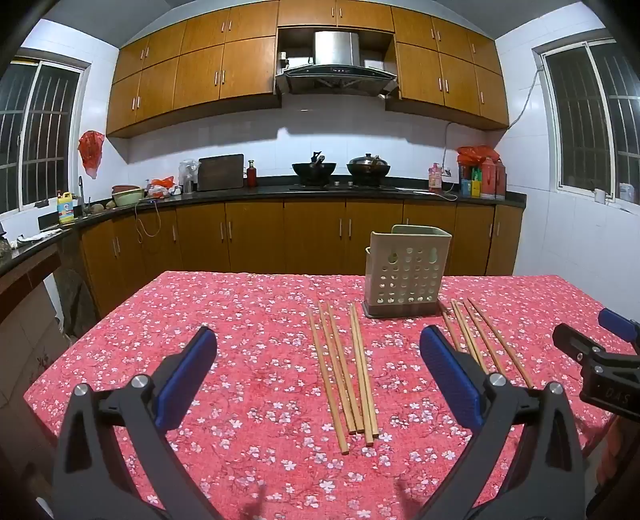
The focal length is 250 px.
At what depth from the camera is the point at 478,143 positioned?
1871 mm

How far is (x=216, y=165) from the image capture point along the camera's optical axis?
6.073ft

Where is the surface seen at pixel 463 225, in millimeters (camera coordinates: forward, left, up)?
(1540, -1035, 258)

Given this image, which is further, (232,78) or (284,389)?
(232,78)

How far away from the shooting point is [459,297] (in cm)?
45.4

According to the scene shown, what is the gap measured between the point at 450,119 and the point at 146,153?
292.5 centimetres

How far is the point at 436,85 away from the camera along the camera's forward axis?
4.559 ft

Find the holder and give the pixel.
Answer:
(406,271)

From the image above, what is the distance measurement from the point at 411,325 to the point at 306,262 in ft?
4.107

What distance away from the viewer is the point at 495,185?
163.2 cm

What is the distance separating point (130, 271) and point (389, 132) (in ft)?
7.655

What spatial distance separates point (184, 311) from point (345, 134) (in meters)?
1.925

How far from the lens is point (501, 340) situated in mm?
300

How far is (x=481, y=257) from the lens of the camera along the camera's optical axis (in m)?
1.625

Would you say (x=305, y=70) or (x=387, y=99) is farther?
(x=387, y=99)

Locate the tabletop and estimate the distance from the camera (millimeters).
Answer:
[240,303], 436 millimeters

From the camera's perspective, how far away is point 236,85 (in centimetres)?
137.3

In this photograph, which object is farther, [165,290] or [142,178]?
[142,178]

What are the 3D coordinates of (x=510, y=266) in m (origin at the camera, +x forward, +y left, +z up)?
(1.668, -1.665, -0.049)
